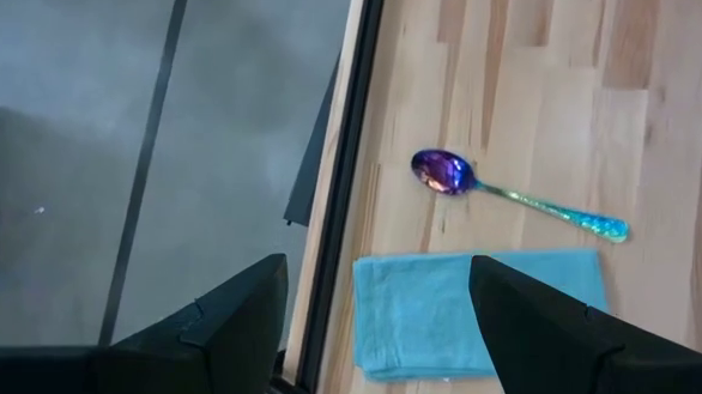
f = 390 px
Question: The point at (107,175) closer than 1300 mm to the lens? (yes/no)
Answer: No.

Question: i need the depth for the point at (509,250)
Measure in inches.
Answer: 14.9 in.

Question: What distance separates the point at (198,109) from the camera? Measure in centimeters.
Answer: 165.3 cm.

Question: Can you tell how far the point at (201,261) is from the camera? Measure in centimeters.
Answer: 152.2 cm.

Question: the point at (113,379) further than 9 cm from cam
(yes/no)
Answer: No.

